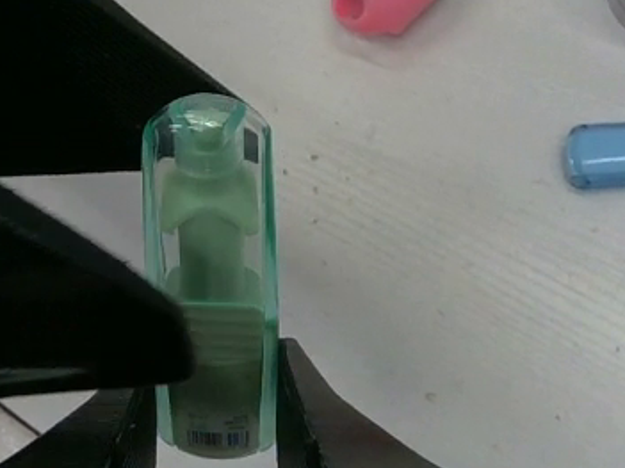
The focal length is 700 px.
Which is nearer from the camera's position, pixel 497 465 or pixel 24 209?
pixel 24 209

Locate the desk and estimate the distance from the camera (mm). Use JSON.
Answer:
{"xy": [497, 317], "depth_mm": 308}

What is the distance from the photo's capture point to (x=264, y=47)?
36.1 cm

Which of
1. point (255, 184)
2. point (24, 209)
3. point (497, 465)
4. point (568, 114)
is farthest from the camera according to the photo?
point (568, 114)

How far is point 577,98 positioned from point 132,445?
0.935 ft

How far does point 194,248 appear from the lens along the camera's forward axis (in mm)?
111

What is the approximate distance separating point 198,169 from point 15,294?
33 millimetres

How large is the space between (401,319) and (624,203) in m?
0.104

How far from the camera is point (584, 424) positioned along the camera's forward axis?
0.956ft

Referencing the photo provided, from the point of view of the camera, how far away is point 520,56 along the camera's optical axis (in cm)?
33.3

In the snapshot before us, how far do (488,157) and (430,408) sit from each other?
11.4 cm

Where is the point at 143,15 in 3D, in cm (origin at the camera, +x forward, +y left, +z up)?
(38.2, 9.4, 12.1)

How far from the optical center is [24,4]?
151 mm

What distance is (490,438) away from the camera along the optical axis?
0.297 metres

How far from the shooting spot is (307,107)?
0.349 meters

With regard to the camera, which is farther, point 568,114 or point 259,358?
point 568,114

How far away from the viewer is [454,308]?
1.024 feet

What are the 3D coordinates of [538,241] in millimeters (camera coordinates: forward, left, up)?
(312, -95, -3)
